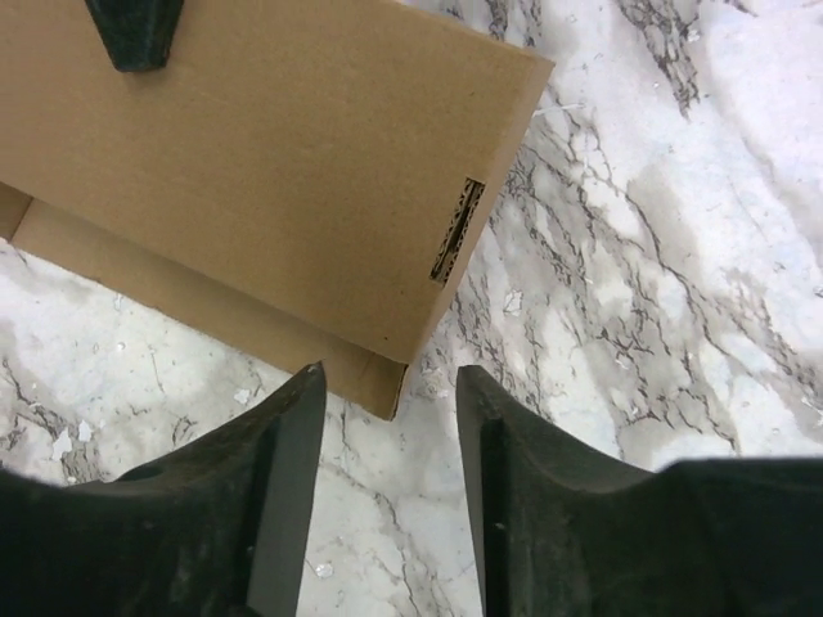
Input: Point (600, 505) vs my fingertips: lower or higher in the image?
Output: In the image, point (600, 505) appears lower than the fingertips.
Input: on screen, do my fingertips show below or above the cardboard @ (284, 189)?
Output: In the image, the fingertips are below the cardboard @ (284, 189).
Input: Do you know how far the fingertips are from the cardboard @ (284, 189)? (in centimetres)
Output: The gap is 6.0 centimetres.
